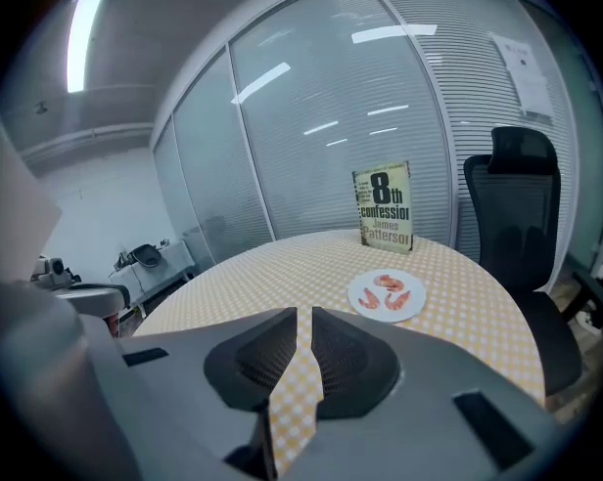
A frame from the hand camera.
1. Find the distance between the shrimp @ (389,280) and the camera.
Around 292mm.
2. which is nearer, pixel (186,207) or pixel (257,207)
Pixel (257,207) is closer.
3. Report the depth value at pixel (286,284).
402mm from the camera.
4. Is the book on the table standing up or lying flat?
Standing upright
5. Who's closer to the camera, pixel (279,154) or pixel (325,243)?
Pixel (325,243) is in front.
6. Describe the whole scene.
A gripper reaches toward a table with a yellow-and-white checked covering, where a white plate of shrimp sits in front of a book. A black office chair stands to the right, and glass partitions with blinds run behind the table. More furniture and equipment can be seen by a white wall on the left.
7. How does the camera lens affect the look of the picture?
The wide-angle lens bends straight lines and leaves dark, rounded corners.
